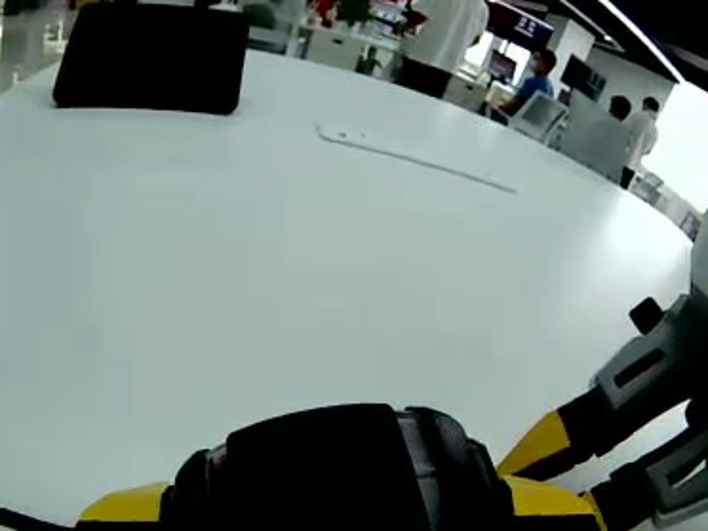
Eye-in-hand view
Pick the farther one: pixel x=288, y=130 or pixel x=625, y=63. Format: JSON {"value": "pixel x=625, y=63"}
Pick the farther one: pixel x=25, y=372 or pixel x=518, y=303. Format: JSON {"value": "pixel x=518, y=303"}
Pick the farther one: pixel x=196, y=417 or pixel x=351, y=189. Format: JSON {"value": "pixel x=351, y=189"}
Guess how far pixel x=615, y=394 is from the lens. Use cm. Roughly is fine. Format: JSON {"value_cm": 14}
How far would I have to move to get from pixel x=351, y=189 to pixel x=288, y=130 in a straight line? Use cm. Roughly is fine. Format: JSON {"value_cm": 13}
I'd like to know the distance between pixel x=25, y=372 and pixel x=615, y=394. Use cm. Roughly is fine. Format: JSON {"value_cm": 26}
